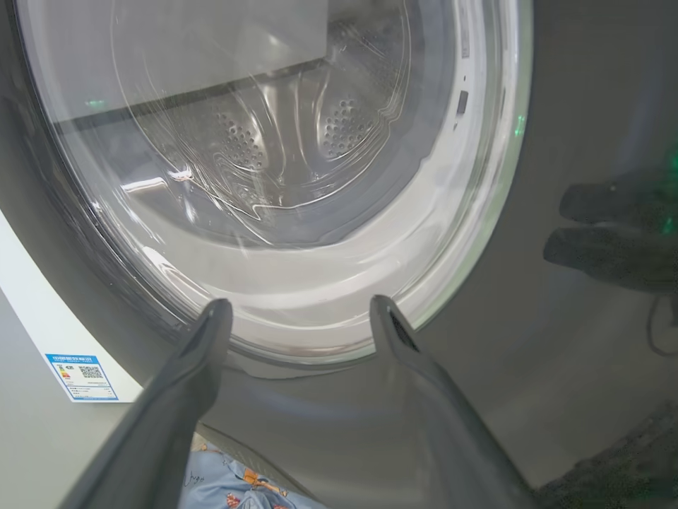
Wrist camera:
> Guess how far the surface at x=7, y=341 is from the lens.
0.566 metres
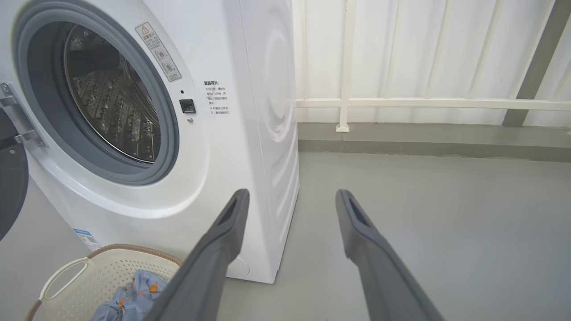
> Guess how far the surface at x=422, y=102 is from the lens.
1.014 metres
